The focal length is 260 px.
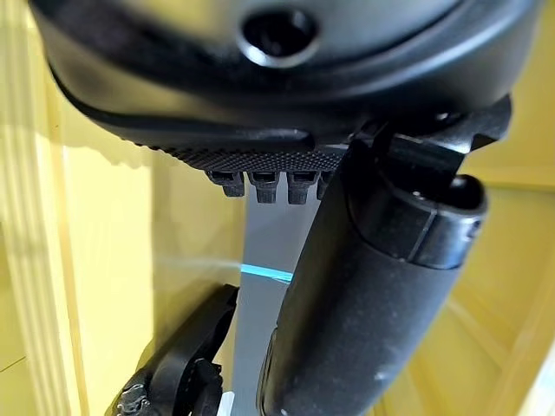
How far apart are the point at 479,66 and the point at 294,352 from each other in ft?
0.27

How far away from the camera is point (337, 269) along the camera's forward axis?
6.5 cm

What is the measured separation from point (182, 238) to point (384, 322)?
1.143ft

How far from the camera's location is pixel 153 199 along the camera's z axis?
0.30 m

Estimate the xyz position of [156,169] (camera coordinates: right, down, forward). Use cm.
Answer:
(-14.8, -5.6, 29.3)

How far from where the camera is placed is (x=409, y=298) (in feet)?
0.20

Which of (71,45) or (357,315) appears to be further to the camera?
(357,315)

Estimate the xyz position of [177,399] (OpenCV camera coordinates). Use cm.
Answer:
(-13.3, 21.4, 31.2)

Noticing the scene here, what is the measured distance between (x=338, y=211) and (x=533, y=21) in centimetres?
4.5

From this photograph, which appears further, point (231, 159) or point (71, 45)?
point (231, 159)

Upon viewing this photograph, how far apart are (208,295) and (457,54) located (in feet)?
1.65

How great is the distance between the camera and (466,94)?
1.88 inches

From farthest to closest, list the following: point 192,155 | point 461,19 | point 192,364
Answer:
point 192,364 → point 192,155 → point 461,19

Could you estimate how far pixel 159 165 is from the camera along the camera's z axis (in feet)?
0.98

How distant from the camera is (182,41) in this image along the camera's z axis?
0.04 metres

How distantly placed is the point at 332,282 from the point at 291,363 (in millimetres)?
35

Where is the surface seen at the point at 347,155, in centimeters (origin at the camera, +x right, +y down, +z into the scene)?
(1.4, -1.6, 6.4)

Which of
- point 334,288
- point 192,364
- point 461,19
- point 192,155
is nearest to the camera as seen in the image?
point 461,19

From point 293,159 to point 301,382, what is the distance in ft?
0.24

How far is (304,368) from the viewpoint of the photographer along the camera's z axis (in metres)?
0.08

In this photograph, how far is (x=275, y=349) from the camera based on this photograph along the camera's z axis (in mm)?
93

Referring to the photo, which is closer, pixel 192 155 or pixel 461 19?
pixel 461 19

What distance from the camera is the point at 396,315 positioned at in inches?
2.52
